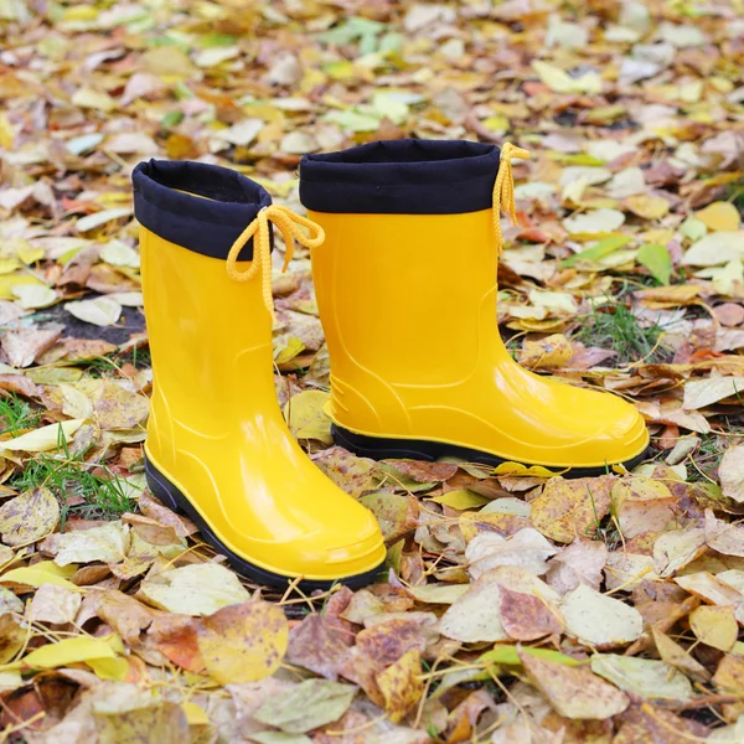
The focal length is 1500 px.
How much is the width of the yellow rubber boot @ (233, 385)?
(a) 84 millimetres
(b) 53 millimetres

(a)

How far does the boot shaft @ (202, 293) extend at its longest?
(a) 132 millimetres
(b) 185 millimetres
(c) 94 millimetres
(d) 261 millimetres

(b)

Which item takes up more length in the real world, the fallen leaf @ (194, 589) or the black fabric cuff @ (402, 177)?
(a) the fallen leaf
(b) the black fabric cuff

(b)

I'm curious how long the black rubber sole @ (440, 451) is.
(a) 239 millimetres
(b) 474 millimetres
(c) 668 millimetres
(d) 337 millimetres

(a)

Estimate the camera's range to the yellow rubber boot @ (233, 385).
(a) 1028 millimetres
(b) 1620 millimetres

(a)

